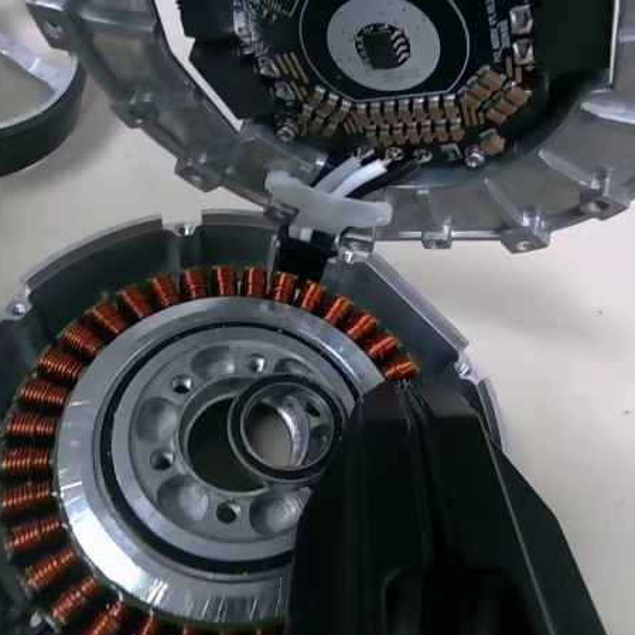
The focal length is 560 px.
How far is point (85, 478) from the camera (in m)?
0.093
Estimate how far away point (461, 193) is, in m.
0.097
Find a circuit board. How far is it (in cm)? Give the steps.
Position in the image: (376, 55)
Edge pixels: (211, 82), (548, 82)
Span in pixels = 548 - 211 = 337 px
Physical span ≈ 5.3 cm
Depth = focal length * physical span / span in pixels = 560 * 5.3 / 337 = 8.8 cm
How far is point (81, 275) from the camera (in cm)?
11.1
